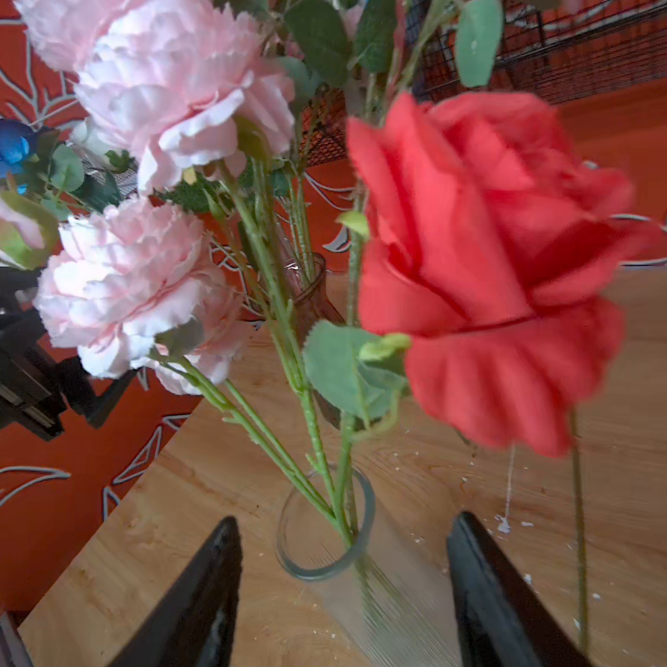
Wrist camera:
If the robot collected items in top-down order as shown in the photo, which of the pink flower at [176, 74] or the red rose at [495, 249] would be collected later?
the red rose
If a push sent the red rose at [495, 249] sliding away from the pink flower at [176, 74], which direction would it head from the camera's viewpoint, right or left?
right
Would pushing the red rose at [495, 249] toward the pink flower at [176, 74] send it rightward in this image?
no
